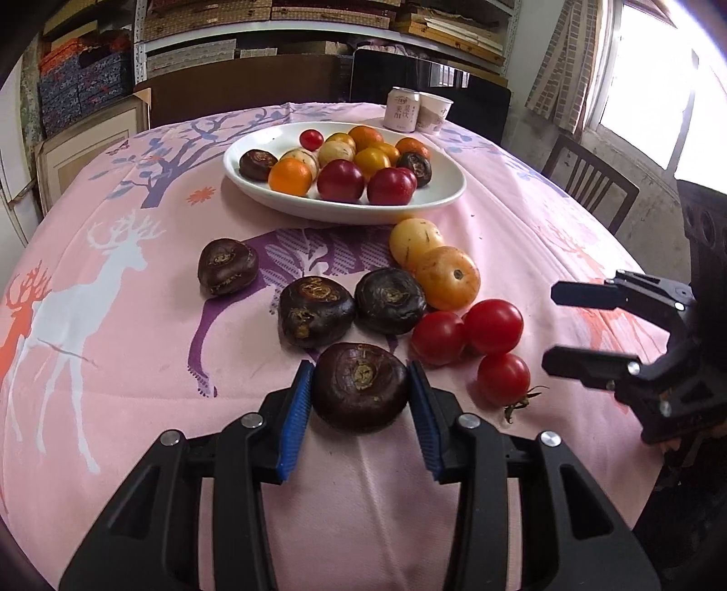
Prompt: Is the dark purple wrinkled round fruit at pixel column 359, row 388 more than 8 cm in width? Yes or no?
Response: no

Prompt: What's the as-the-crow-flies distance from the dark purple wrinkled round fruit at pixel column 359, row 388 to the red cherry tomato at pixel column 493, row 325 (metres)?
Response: 0.072 m

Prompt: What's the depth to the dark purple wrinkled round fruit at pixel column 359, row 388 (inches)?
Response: 4.1 in

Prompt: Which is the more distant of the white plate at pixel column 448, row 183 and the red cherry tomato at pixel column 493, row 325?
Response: the white plate

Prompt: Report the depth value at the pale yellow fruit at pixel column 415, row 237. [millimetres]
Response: 186 mm

